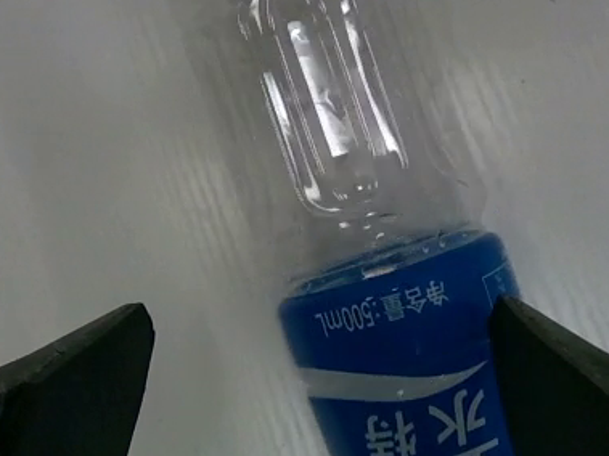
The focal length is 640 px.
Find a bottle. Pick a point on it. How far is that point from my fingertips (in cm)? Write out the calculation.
Where the fingertips would meet: pixel (319, 313), depth: about 14.9 cm
Bottle: pixel (298, 0), depth: about 20.8 cm
Forward = object depth - fingertip depth = 20.8 - 14.9 = 5.9 cm
Right of the fingertips: about -0.9 cm
Down from the fingertips: about -9.5 cm
Straight-line distance = sqrt(forward^2 + right^2 + down^2) = sqrt(5.9^2 + (-0.9)^2 + (-9.5)^2) = 11.2 cm
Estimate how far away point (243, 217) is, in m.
0.213
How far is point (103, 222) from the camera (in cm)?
21.8
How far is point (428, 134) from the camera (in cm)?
20.5
